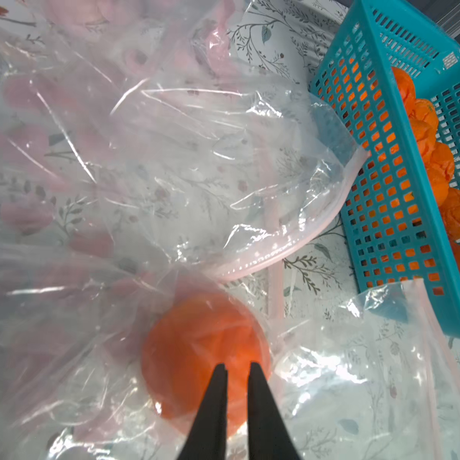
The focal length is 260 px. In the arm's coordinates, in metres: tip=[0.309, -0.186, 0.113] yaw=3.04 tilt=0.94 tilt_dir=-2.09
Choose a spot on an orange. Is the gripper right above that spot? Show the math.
Orange: pixel (459, 208)
Where the gripper would land: (197, 365)
Gap right in the picture ≈ 0.348 m
Gap up in the picture ≈ 0.155 m
Picture right, in the arm's axes = (cos(yaw), sin(yaw)) = (cos(3.04), sin(3.04)) = (-0.995, 0.101)
Picture up, in the arm's axes = (-sin(yaw), cos(yaw)) = (-0.101, -0.995)
Move = gap right × picture right + gap up × picture up = 0.348 × (-0.995, 0.101) + 0.155 × (-0.101, -0.995) = (-0.362, -0.119) m
Target = tip + move = (0.309, -0.186) + (-0.362, -0.119) = (-0.053, -0.305) m
Length of the move = √((-0.362)² + (-0.119)²) = 0.381 m
Lined up (within 0.02 m)? 0.381 ≥ 0.02, so no
